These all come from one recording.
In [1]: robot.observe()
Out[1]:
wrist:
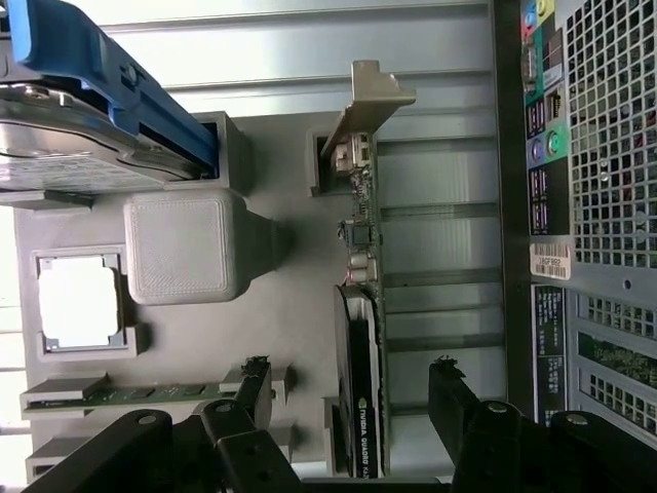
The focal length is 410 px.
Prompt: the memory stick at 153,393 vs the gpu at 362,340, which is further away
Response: The memory stick

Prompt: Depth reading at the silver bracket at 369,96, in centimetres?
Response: 12 centimetres

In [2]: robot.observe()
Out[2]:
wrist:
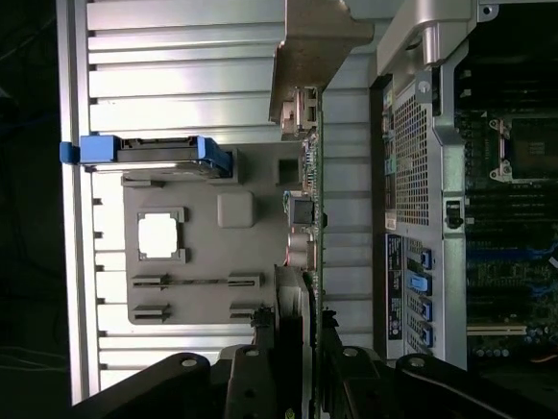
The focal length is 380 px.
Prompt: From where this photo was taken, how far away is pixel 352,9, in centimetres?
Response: 44 centimetres

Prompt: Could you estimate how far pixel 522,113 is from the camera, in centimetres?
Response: 42 centimetres

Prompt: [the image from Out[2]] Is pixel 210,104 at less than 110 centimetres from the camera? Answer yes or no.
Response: Yes

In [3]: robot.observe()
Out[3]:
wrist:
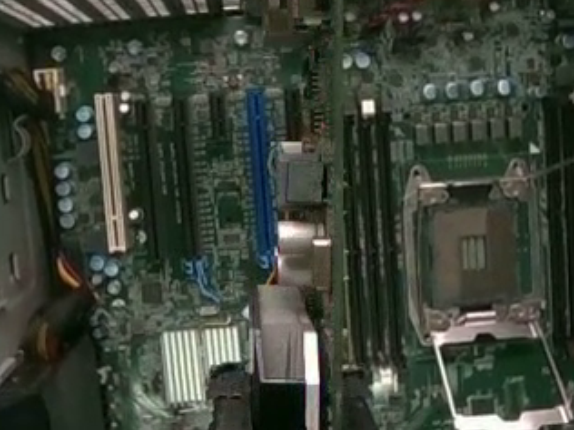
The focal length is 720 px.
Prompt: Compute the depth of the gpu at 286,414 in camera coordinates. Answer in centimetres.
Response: 12 centimetres

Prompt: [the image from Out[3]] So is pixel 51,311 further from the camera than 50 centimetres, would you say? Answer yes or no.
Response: No

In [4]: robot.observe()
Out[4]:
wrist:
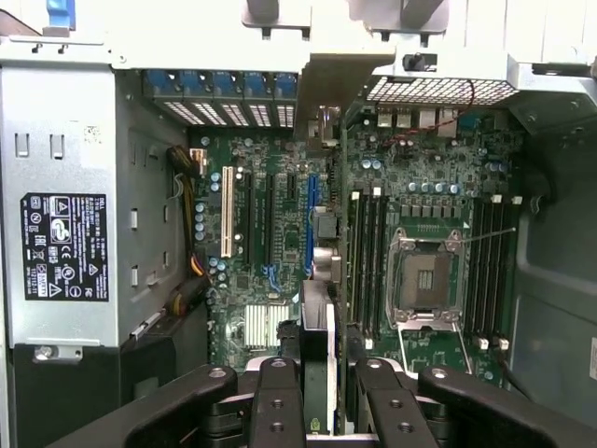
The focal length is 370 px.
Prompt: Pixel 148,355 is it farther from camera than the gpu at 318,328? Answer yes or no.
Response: Yes

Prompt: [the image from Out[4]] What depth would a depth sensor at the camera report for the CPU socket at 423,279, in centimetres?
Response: 37 centimetres

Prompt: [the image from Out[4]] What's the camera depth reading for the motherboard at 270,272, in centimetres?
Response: 36 centimetres

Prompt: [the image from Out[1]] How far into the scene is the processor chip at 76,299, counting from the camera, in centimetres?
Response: 23 centimetres

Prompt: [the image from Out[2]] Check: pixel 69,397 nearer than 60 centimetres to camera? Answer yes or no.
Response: No

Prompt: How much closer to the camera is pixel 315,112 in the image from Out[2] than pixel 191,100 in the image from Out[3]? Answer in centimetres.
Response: 25 centimetres

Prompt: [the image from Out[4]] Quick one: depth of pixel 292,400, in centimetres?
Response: 9 centimetres

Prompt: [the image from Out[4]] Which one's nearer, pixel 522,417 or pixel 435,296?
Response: Pixel 522,417

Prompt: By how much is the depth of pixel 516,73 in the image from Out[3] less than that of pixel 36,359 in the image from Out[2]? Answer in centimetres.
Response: 91 centimetres

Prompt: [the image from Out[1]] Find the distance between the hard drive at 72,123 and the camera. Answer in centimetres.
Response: 11 centimetres

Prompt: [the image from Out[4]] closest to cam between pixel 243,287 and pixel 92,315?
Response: Pixel 92,315

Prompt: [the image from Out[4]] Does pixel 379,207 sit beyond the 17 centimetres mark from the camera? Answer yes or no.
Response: Yes

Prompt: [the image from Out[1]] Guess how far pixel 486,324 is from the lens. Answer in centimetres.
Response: 24 centimetres

